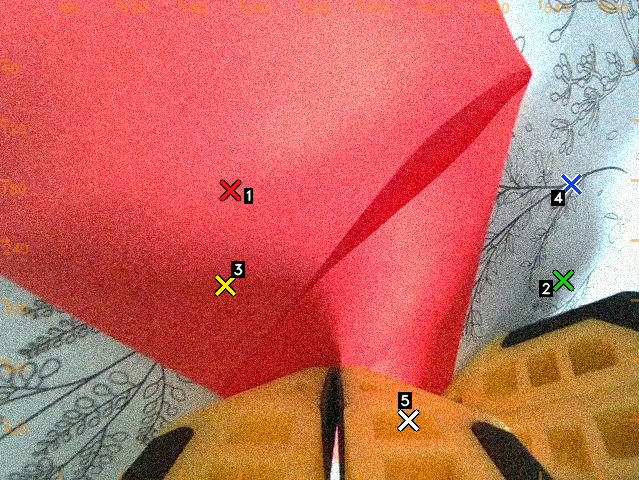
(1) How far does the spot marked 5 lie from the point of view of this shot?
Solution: 7.0 cm.
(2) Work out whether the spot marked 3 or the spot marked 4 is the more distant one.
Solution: The spot marked 4.
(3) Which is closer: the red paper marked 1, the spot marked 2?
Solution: The red paper marked 1.
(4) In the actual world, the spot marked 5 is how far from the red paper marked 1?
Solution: 5.2 cm.
